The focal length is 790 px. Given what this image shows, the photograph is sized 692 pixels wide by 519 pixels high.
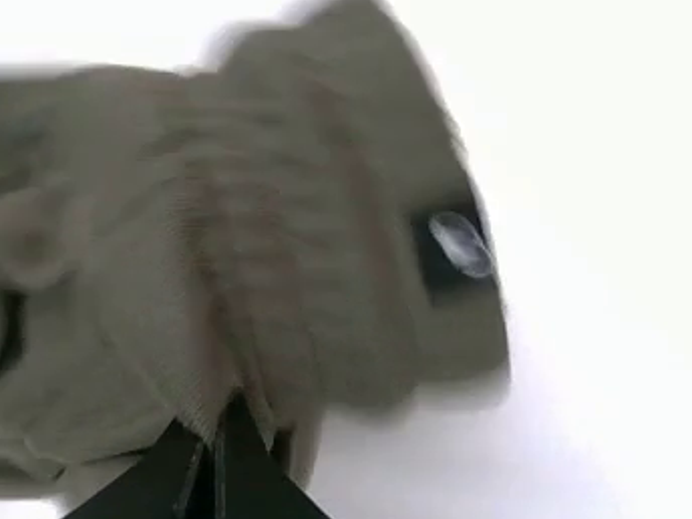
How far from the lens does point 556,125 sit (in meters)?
0.39

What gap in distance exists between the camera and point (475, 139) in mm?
399

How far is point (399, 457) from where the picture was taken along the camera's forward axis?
0.39 meters

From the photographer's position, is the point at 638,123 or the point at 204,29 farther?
the point at 204,29

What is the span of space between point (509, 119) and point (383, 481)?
0.616 ft

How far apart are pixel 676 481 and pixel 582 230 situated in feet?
0.41

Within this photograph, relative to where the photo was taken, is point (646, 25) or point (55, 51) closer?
point (646, 25)

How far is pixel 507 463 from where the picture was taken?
0.39 metres

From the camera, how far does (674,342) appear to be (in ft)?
1.25

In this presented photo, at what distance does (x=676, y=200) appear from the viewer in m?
0.38

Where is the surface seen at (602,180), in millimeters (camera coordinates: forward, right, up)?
(389, 119, 36)

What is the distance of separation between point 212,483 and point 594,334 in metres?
0.32

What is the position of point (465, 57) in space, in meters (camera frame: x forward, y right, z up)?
(0.402, 0.057, 0.098)

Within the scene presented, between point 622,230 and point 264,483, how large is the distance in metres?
0.33

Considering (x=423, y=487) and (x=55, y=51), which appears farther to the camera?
(x=55, y=51)

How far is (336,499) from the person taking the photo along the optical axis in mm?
396

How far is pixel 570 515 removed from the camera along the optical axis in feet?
1.25
